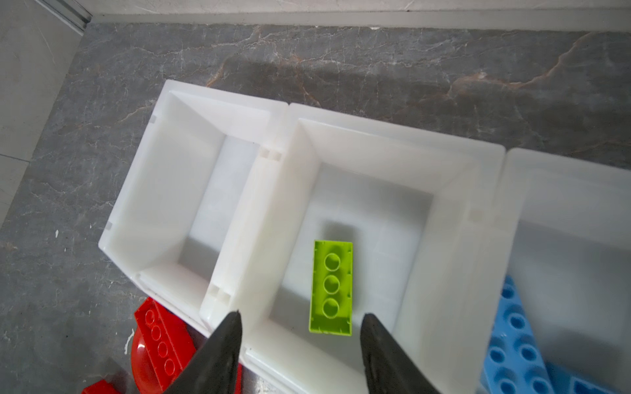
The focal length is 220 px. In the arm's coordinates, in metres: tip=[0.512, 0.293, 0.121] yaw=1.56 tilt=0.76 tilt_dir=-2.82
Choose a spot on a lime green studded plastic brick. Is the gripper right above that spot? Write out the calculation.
Lime green studded plastic brick: at (331, 288)
Spot straight below the gripper: (326, 296)
Offset right in the picture ~ 0.003 m
Offset up in the picture ~ 0.005 m
Picture right, in the arm's axes = (cos(yaw), sin(yaw)) = (cos(1.56), sin(1.56)) = (0.011, 1.000)
Picture up, in the arm's axes = (-sin(yaw), cos(yaw)) = (-1.000, 0.011)
Move = offset right * picture right + offset up * picture up = 0.003 * (0.011, 1.000) + 0.005 * (-1.000, 0.011) = (-0.005, 0.003) m
Target = tip + move = (0.512, 0.293) + (-0.005, 0.003) = (0.507, 0.296) m
Length of the move = sqrt((-0.005)**2 + 0.003**2) = 0.006 m
Lined up (within 0.02 m)? 0.006 < 0.02, so yes
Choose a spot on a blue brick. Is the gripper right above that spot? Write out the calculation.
Blue brick: at (513, 374)
Spot straight below the gripper: (326, 296)
Offset right in the picture ~ 0.107 m
Offset up in the picture ~ -0.038 m
Picture right, in the arm's axes = (cos(yaw), sin(yaw)) = (cos(1.56), sin(1.56)) = (0.011, 1.000)
Picture up, in the arm's axes = (-sin(yaw), cos(yaw)) = (-1.000, 0.011)
Move = offset right * picture right + offset up * picture up = 0.107 * (0.011, 1.000) + (-0.038) * (-1.000, 0.011) = (0.039, 0.107) m
Target = tip + move = (0.512, 0.293) + (0.039, 0.107) = (0.551, 0.400) m
Length of the move = sqrt(0.039**2 + 0.107**2) = 0.114 m
Lined up (within 0.02 m)? 0.114 >= 0.02, so no
